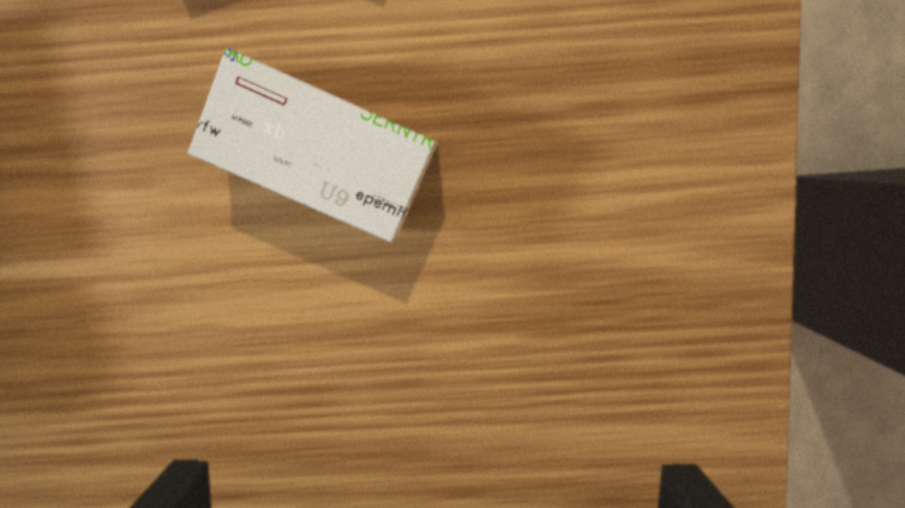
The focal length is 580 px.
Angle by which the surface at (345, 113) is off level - 0°
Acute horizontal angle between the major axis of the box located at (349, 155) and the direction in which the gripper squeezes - 23°
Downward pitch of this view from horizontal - 80°
